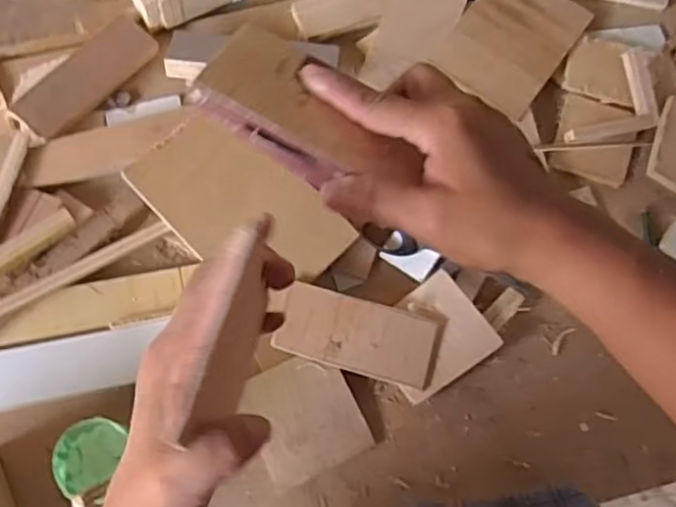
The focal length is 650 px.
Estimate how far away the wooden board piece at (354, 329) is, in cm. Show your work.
Edge pixels: (267, 309), (435, 355)
True size ≈ 14.0 cm
Size in pixels = sqrt((435 - 267)^2 + (355 - 309)^2) = 174 px
Depth = focal length * true size / size in pixels = 650 * 14.0 / 174 = 52.3 cm
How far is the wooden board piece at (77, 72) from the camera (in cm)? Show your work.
Edge pixels: (27, 129), (145, 30)
True size ≈ 14.4 cm
Size in pixels = sqrt((145 - 27)^2 + (129 - 30)^2) = 154 px
Depth = focal length * true size / size in pixels = 650 * 14.4 / 154 = 60.8 cm
